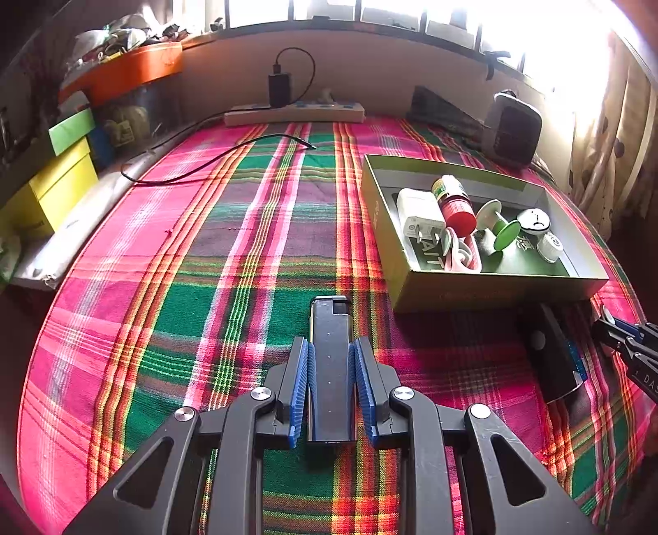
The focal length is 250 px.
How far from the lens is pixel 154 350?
12.1cm

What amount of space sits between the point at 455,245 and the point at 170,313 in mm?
193

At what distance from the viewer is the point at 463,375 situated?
12.0 cm

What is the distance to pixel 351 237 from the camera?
185mm

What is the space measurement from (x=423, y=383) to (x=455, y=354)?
0.028 metres

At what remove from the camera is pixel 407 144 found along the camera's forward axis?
320 millimetres

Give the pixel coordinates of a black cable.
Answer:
(207, 163)

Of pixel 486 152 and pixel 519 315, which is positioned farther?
pixel 486 152

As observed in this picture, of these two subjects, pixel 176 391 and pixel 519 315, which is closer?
pixel 176 391

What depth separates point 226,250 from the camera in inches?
6.84

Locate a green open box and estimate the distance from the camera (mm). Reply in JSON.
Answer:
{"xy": [485, 288], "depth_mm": 127}

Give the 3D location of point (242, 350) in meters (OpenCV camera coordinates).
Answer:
(-0.046, 0.038, 0.127)

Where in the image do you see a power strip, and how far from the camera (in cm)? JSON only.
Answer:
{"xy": [294, 111], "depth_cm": 37.6}

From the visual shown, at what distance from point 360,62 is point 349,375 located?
56.7 cm

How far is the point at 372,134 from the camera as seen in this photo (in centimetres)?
34.9

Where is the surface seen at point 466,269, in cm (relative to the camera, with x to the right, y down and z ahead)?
(8.7, -0.7, 14.4)

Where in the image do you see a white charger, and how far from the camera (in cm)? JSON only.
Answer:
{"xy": [419, 215], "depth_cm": 17.4}

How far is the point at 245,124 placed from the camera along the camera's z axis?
383 millimetres

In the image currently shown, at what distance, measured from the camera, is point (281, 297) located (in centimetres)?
15.0

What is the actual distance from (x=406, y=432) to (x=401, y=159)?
0.729ft

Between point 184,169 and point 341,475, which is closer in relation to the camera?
point 341,475
